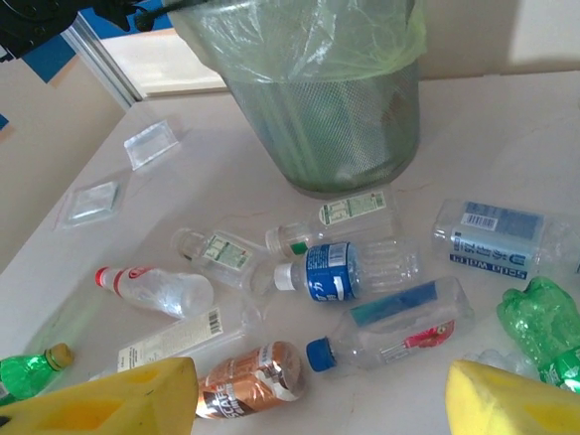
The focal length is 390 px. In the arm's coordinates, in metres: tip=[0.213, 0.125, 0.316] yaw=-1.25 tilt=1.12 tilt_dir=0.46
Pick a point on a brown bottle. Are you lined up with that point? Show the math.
Brown bottle: pixel (242, 382)
Going straight down, the gripper lands: below the image
Offset right in the image: about -0.147 m
Offset up in the image: about 0.077 m
Image right, in the arm's axes = (cos(yaw), sin(yaw)) = (cos(-1.25), sin(-1.25)) = (0.315, -0.949)
Image up, in the arm's axes = (-sin(yaw), cos(yaw)) = (0.949, 0.315)
Move = offset right * image right + offset up * image up = -0.147 * (0.315, -0.949) + 0.077 * (0.949, 0.315) = (0.027, 0.164) m
New position = tip + move = (0.213, 0.125) + (0.027, 0.164) = (0.240, 0.289) m
Distance to move = sqrt(0.027^2 + 0.164^2) = 0.166 m
Lined up (within 0.02 m)? 0.166 >= 0.02, so no
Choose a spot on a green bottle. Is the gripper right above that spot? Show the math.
Green bottle: pixel (556, 339)
Going straight down, the gripper lands: below the image
Offset right in the image: about 0.126 m
Offset up in the image: about 0.092 m
Image right, in the arm's axes = (cos(yaw), sin(yaw)) = (cos(-1.25), sin(-1.25)) = (0.315, -0.949)
Image up, in the arm's axes = (-sin(yaw), cos(yaw)) = (0.949, 0.315)
Move = offset right * image right + offset up * image up = 0.126 * (0.315, -0.949) + 0.092 * (0.949, 0.315) = (0.127, -0.091) m
New position = tip + move = (0.213, 0.125) + (0.127, -0.091) = (0.340, 0.034) m
Distance to move = sqrt(0.127^2 + (-0.091)^2) = 0.156 m
Lined up (within 0.02 m)? 0.156 >= 0.02, so no
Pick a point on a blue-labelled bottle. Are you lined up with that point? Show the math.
Blue-labelled bottle: pixel (348, 269)
Going straight down, the gripper lands: below the image
Offset right in the image: about -0.041 m
Offset up in the image: about 0.183 m
Image right, in the arm's axes = (cos(yaw), sin(yaw)) = (cos(-1.25), sin(-1.25)) = (0.315, -0.949)
Image up, in the arm's axes = (-sin(yaw), cos(yaw)) = (0.949, 0.315)
Move = offset right * image right + offset up * image up = -0.041 * (0.315, -0.949) + 0.183 * (0.949, 0.315) = (0.161, 0.097) m
New position = tip + move = (0.213, 0.125) + (0.161, 0.097) = (0.374, 0.222) m
Distance to move = sqrt(0.161^2 + 0.097^2) = 0.188 m
Lined up (within 0.02 m)? 0.188 >= 0.02, so no
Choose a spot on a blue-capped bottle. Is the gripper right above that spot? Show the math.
Blue-capped bottle: pixel (511, 238)
Going straight down, the gripper lands: below the image
Offset right in the image: about 0.118 m
Offset up in the image: about 0.190 m
Image right, in the arm's axes = (cos(yaw), sin(yaw)) = (cos(-1.25), sin(-1.25)) = (0.315, -0.949)
Image up, in the arm's axes = (-sin(yaw), cos(yaw)) = (0.949, 0.315)
Move = offset right * image right + offset up * image up = 0.118 * (0.315, -0.949) + 0.190 * (0.949, 0.315) = (0.217, -0.052) m
New position = tip + move = (0.213, 0.125) + (0.217, -0.052) = (0.430, 0.073) m
Distance to move = sqrt(0.217^2 + (-0.052)^2) = 0.223 m
Lined up (within 0.02 m)? 0.223 >= 0.02, so no
